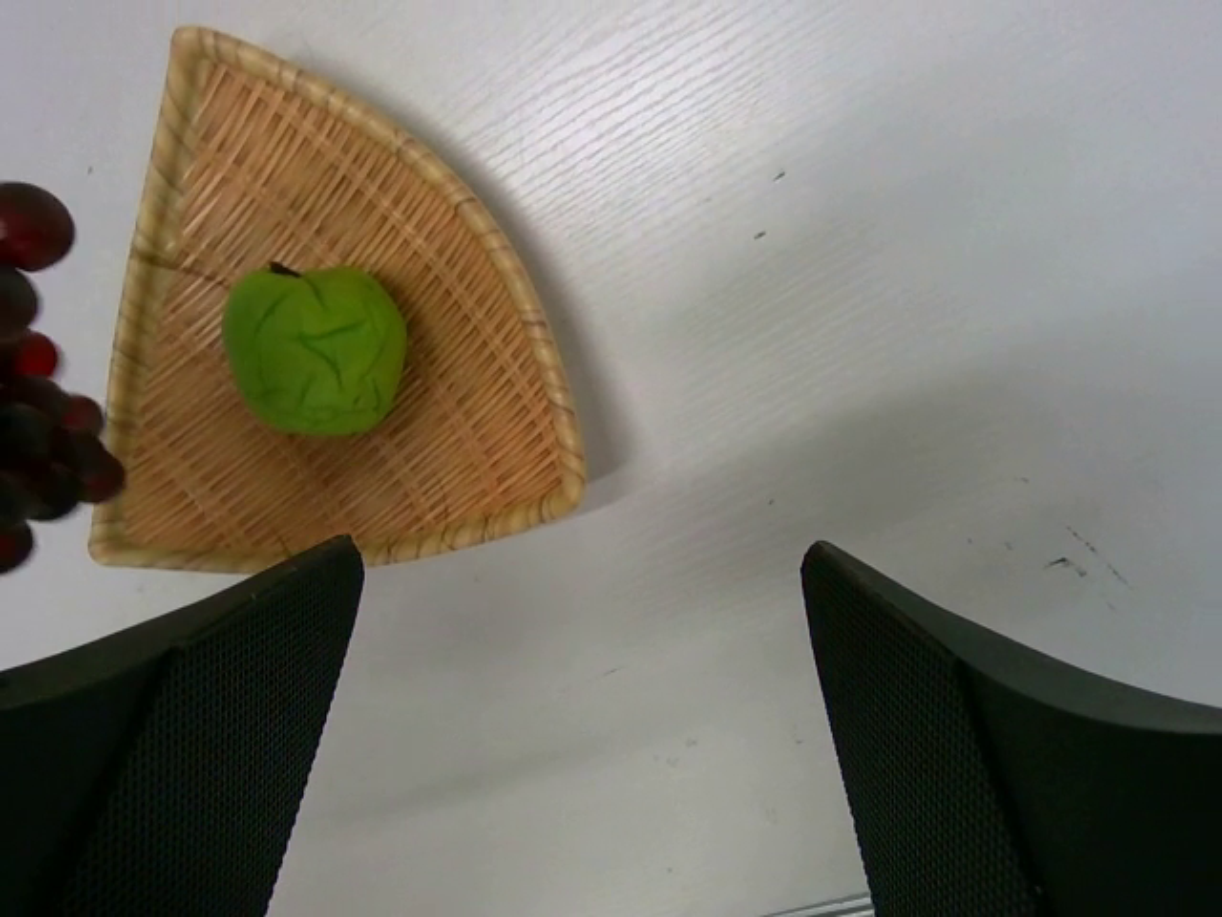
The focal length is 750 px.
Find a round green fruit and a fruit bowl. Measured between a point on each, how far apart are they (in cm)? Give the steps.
Round green fruit: pixel (316, 339), depth: about 27.1 cm
Fruit bowl: pixel (273, 167), depth: about 30.3 cm
Offset across the image: about 8.2 cm
Depth offset = 30.3 - 27.1 = 3.2 cm
Distance = sqrt(offset across the image^2 + depth offset^2) = sqrt(8.2^2 + 3.2^2) = 8.8 cm
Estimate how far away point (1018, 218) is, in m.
0.261
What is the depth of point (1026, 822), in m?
0.070
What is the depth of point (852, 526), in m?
0.308
